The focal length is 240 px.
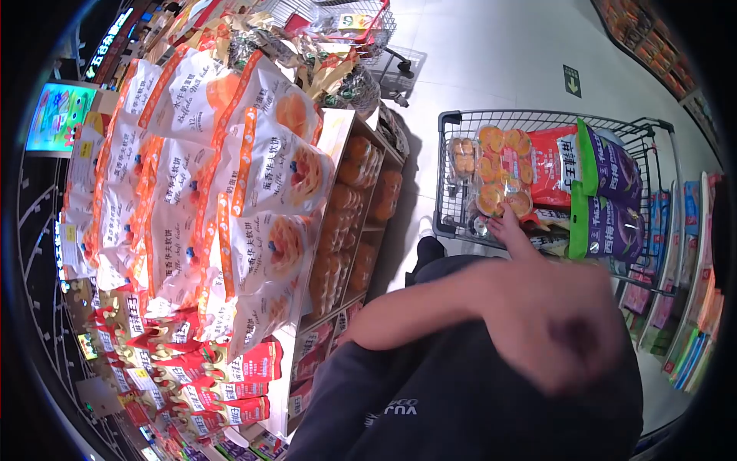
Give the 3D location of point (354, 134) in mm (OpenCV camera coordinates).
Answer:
(-55, -345, 762)

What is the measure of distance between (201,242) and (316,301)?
1.626 feet

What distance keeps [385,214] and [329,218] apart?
1.586 feet

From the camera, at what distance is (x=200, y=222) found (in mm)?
460

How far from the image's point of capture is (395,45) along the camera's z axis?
52.49 inches

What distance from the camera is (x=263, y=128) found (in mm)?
445

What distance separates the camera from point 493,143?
0.57 meters

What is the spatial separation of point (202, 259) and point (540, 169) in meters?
0.95

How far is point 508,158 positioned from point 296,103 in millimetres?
626

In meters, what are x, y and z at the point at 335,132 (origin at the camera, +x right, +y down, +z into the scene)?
(-0.110, -0.315, 0.678)

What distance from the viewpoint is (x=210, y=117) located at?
412 millimetres

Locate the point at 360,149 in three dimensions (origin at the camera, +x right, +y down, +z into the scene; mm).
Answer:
(-36, -295, 780)

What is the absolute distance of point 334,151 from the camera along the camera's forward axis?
67.8 cm

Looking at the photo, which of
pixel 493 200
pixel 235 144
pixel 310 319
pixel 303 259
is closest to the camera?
pixel 235 144

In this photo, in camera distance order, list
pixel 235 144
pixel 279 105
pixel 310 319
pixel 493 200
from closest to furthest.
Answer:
pixel 235 144 < pixel 279 105 < pixel 493 200 < pixel 310 319

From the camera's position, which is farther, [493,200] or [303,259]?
[303,259]

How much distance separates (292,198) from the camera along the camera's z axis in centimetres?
57.9

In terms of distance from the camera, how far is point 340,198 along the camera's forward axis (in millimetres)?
824

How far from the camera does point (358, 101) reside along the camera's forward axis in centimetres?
75.0

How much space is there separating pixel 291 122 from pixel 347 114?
18.0 centimetres

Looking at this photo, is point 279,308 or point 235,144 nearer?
point 235,144

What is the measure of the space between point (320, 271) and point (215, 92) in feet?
2.28

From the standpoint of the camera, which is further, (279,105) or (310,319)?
(310,319)
